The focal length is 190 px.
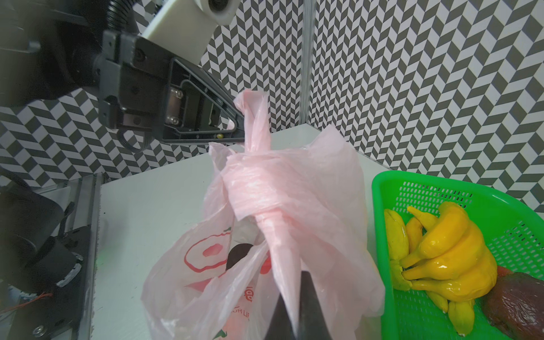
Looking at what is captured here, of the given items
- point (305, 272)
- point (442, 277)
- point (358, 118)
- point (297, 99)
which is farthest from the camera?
point (297, 99)

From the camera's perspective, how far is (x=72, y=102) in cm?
45.1

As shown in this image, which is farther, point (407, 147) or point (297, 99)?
point (297, 99)

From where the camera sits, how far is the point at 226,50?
22.84 inches

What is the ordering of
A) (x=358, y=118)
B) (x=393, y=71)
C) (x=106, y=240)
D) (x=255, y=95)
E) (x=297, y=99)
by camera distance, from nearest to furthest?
1. (x=255, y=95)
2. (x=106, y=240)
3. (x=393, y=71)
4. (x=358, y=118)
5. (x=297, y=99)

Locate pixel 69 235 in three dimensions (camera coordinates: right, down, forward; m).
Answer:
(-0.431, 0.107, 0.372)

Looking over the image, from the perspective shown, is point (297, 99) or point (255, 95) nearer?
point (255, 95)

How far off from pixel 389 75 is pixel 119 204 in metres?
0.75

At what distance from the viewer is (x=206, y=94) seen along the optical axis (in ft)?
0.48

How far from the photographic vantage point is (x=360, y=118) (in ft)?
2.06

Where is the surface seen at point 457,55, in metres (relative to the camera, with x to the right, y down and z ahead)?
(0.351, -0.240, 0.396)

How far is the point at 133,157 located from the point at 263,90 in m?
0.47

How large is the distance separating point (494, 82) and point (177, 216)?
697mm

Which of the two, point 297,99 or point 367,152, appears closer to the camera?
point 367,152

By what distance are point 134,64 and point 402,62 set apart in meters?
0.56

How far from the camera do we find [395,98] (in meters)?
0.52

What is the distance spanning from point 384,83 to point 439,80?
0.423ft

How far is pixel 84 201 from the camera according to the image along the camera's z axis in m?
0.44

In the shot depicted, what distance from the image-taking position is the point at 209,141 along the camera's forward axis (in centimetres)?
15.5

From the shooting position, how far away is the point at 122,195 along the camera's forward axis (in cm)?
47.0

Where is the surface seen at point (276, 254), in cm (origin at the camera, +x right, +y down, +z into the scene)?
(-0.5, 3.1, 8.0)

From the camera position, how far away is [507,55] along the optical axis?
13.47 inches

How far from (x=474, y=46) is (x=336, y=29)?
1.211ft
